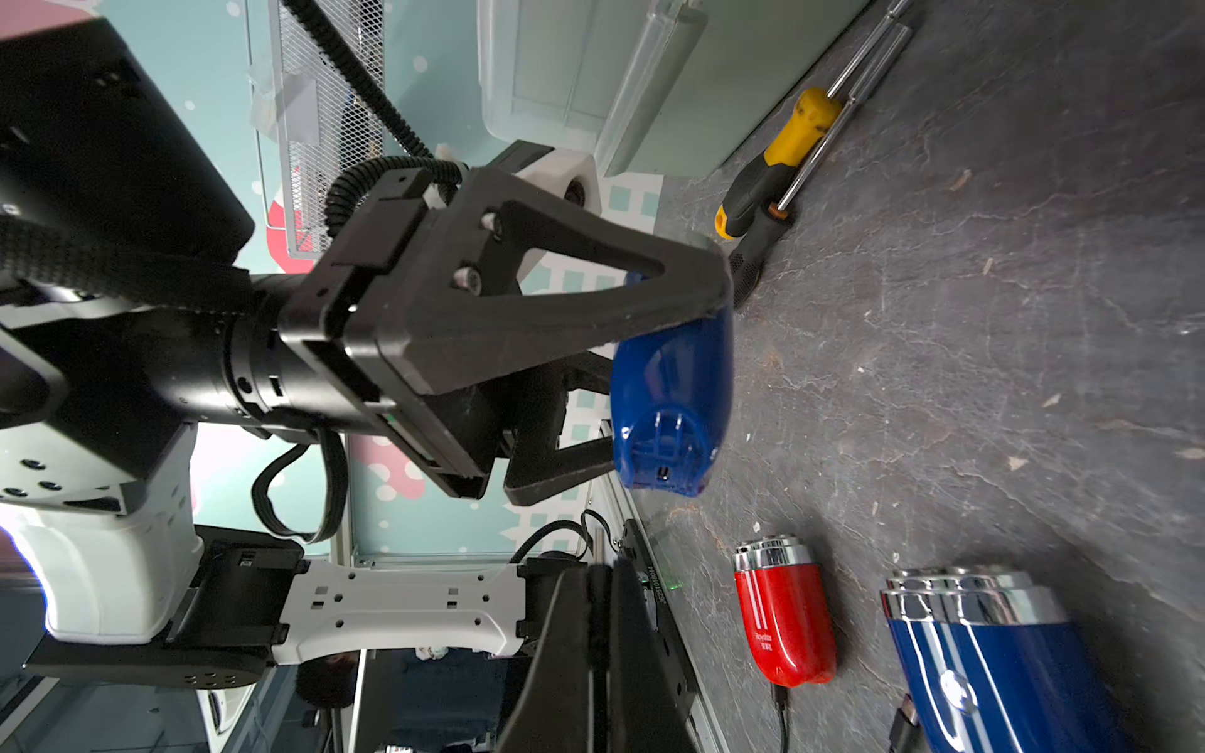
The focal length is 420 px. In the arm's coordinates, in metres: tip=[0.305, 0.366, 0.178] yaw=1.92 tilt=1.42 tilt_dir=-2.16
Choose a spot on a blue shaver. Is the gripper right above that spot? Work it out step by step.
Blue shaver: pixel (671, 372)
Going straight down, the gripper lands at: (1114, 606)
Gap right in the image ≈ 0.017 m, after correcting for the viewing angle (in raw pixels, the point is left of the landing spot)
Gap up in the image ≈ 0.048 m
Image right, in the arm's axes = (cos(yaw), sin(yaw)) = (cos(1.92), sin(1.92)) = (-0.342, 0.940)
Image up, in the arm's axes = (-sin(yaw), cos(yaw)) = (-0.940, -0.342)
Move = gap right × image right + gap up × image up = 0.017 × (-0.342, 0.940) + 0.048 × (-0.940, -0.342) = (-0.051, 0.000) m
Target = tip + move = (0.305, 0.366) + (-0.051, 0.000) = (0.254, 0.366) m
Length of the move = √((-0.051)² + 0.000²) = 0.051 m
Lined up (within 0.02 m)? 0.051 ≥ 0.02, so no
